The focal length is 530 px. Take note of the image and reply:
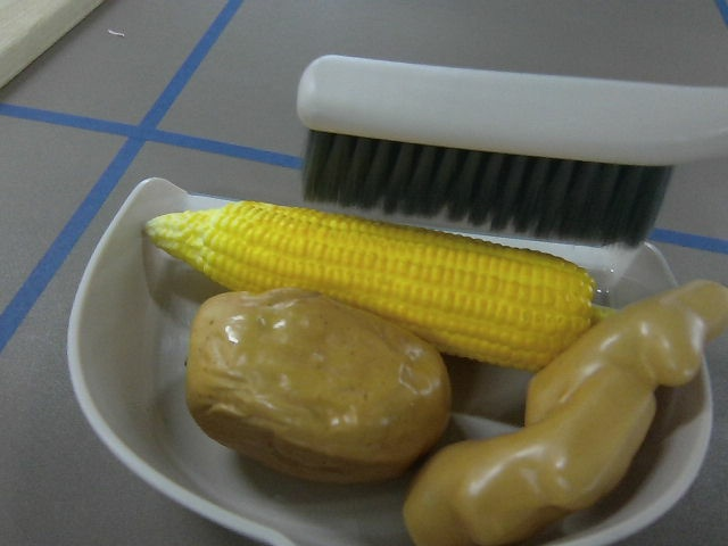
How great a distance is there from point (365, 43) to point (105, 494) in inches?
12.67

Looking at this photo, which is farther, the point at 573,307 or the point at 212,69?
the point at 212,69

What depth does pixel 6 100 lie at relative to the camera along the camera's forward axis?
0.310 metres

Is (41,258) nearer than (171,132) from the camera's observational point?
Yes

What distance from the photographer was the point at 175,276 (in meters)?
0.236

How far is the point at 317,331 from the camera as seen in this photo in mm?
167

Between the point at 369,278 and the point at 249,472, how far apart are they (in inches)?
3.26

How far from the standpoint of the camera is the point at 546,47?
39.2 cm

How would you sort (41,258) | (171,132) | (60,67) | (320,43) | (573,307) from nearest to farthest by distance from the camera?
(573,307), (41,258), (171,132), (60,67), (320,43)

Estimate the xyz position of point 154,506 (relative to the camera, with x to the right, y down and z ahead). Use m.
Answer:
(-0.074, 0.081, 0.186)

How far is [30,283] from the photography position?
237mm

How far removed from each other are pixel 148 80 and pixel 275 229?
7.80 inches

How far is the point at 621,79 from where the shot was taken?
37.5 cm

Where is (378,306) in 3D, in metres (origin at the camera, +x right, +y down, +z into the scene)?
(0.005, 0.011, 0.192)

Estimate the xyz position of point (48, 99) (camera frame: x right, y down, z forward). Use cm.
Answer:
(-18.8, -10.5, 31.3)

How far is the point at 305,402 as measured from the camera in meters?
0.157

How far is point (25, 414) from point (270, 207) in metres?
0.123

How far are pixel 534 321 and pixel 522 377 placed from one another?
4.5 cm

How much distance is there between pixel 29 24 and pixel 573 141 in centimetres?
34.4

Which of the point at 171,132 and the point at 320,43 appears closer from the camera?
the point at 171,132

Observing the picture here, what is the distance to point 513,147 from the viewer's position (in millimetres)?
162

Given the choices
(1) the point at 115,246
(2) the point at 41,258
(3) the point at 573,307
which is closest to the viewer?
(3) the point at 573,307

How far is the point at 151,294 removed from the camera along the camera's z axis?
228 millimetres
